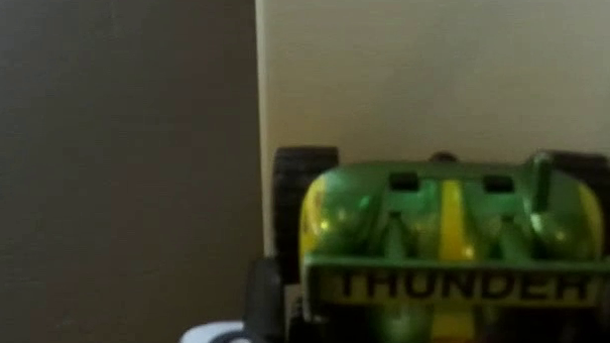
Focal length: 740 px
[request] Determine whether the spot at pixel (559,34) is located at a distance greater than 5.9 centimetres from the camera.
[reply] Yes.
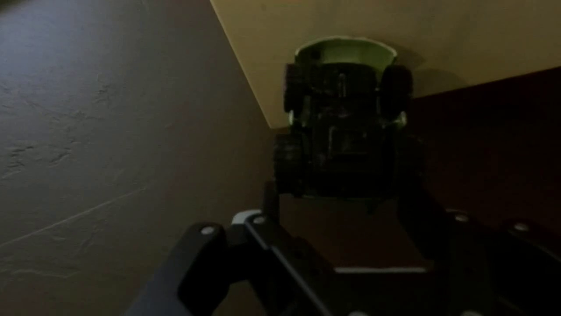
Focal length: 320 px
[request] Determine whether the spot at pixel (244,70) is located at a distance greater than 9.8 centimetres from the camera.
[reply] Yes.
